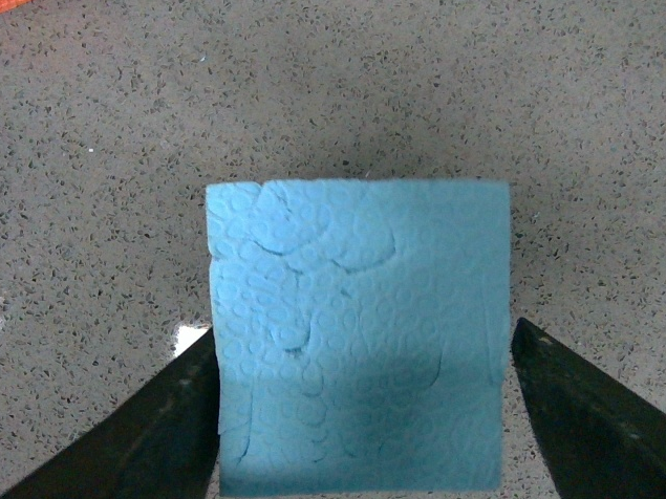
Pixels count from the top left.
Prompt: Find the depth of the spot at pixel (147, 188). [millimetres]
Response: 197 millimetres.

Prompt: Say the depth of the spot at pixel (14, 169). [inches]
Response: 7.6 inches.

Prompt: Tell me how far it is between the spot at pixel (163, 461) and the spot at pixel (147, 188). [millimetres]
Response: 157 millimetres.

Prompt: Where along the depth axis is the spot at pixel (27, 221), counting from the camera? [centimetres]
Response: 19.3 centimetres.

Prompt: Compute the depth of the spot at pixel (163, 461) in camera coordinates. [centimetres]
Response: 6.5 centimetres.

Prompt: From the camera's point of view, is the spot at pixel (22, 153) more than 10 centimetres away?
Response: Yes.

